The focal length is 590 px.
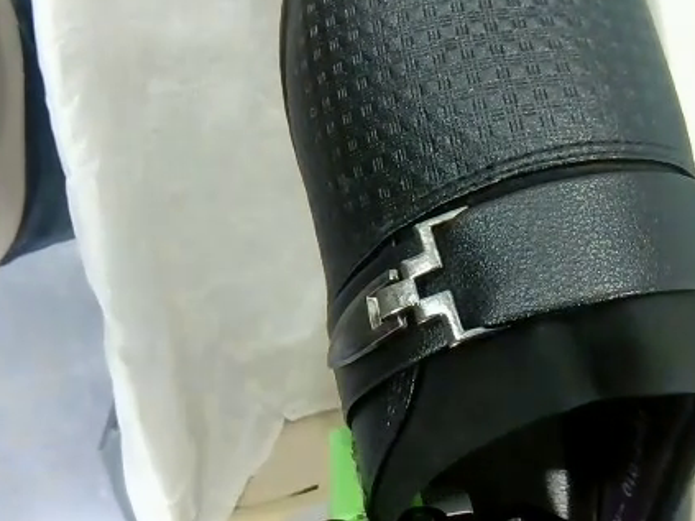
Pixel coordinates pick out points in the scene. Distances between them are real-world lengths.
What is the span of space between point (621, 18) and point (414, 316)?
7.7 centimetres

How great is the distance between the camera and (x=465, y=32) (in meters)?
0.108

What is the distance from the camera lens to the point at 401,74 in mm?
112

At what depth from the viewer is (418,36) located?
110 millimetres

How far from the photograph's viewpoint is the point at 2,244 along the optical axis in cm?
37.5

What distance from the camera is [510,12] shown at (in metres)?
0.106

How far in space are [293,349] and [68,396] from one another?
1120mm

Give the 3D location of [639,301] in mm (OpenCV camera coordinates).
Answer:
(49, 6, 91)

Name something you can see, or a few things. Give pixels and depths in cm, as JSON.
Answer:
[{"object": "held shoe", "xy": [488, 114], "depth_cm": 10.5}]

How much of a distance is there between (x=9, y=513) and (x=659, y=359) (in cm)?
163.2

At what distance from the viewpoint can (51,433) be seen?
122.7cm

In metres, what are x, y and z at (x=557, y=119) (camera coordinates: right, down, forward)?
(0.038, -0.026, 0.102)

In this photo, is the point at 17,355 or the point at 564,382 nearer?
the point at 564,382

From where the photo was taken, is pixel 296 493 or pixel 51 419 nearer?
pixel 296 493

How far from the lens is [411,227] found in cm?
10.7

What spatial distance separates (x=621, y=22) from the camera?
109 mm

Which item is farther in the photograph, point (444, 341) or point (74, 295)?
point (74, 295)
